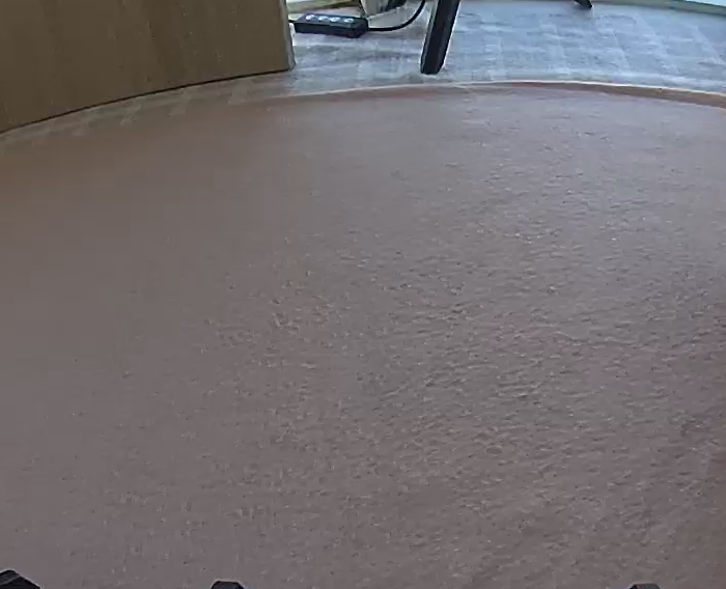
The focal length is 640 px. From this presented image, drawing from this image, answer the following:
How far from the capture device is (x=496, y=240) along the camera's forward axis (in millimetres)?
323

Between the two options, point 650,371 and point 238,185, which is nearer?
point 650,371

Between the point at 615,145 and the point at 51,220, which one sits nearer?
the point at 615,145

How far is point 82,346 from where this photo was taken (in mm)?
323

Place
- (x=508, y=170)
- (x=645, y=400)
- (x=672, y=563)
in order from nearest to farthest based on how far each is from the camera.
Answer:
1. (x=672, y=563)
2. (x=645, y=400)
3. (x=508, y=170)

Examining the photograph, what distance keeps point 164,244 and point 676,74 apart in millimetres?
385

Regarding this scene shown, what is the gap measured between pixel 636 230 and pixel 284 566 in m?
0.240

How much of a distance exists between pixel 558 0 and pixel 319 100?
26.6 centimetres

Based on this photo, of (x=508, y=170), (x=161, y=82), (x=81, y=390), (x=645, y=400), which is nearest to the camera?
(x=645, y=400)

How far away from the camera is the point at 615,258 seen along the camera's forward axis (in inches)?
11.94

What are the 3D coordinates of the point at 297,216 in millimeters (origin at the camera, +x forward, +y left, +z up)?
(361, 37, 45)

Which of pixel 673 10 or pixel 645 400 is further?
pixel 673 10

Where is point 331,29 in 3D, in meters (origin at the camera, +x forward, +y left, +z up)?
(0.532, 0.032, 0.235)

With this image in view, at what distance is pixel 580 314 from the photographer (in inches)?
11.14

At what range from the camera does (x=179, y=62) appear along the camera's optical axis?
498 millimetres

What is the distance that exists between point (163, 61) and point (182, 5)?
2.06 inches

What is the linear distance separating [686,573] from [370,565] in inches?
4.65

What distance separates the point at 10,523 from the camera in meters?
0.257

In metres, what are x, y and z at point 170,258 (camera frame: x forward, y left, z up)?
(0.357, 0.110, 0.023)

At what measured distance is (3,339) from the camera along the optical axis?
1.123ft

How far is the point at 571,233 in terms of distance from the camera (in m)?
0.320

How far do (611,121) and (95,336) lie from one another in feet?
1.103

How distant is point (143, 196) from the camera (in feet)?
1.333
